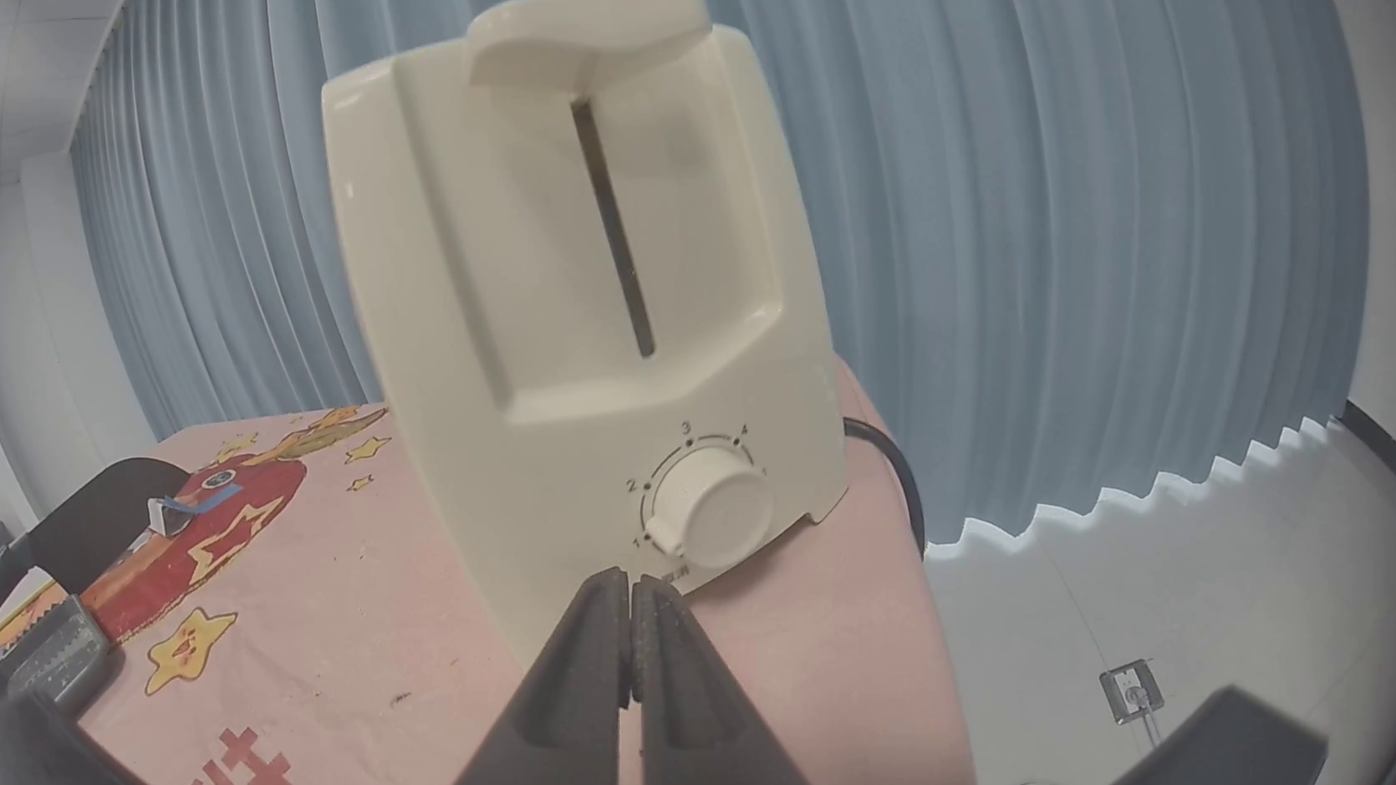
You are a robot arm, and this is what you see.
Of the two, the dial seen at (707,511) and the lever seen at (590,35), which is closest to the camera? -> lever
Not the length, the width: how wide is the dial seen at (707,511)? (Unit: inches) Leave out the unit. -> 1.2
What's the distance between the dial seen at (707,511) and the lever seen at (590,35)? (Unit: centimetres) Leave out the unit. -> 10.9
